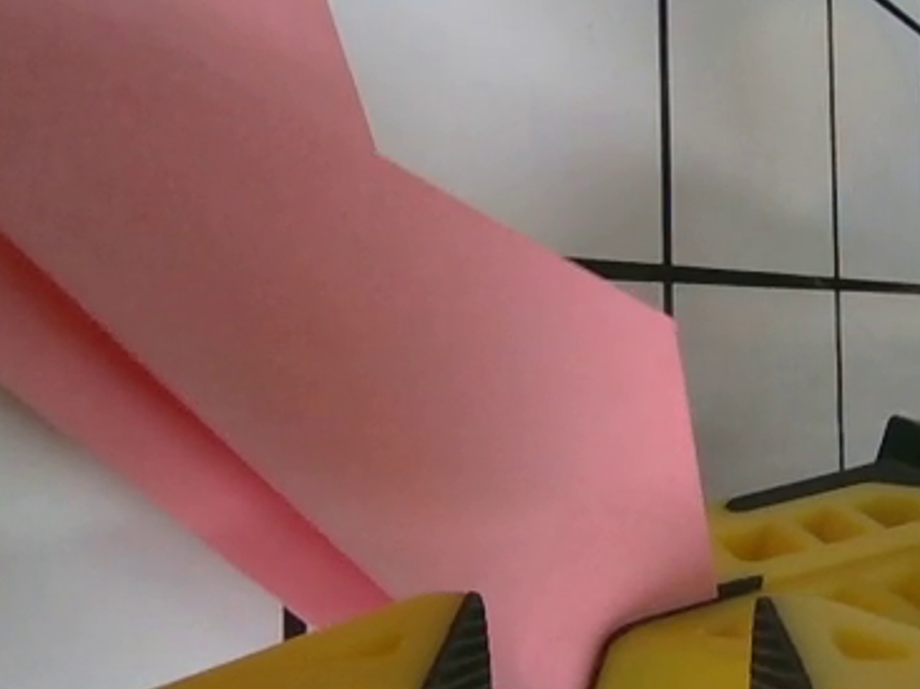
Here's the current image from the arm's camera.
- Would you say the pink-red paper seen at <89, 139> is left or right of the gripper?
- Left
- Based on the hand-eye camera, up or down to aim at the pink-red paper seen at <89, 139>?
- Up
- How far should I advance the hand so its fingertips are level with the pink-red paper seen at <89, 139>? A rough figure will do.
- Approximately 3 cm
